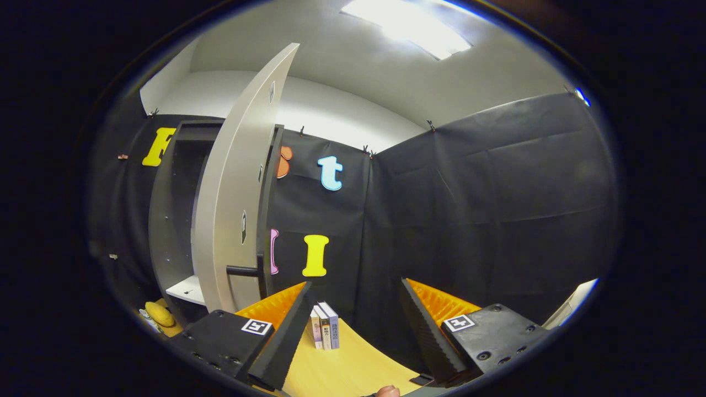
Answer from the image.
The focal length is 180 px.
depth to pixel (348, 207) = 121.7 cm
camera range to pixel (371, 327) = 90.1 cm
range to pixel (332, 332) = 47.0 cm
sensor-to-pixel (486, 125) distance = 59.4 cm
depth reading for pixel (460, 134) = 72.1 cm
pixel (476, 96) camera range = 125.6 cm
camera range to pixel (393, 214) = 105.2 cm
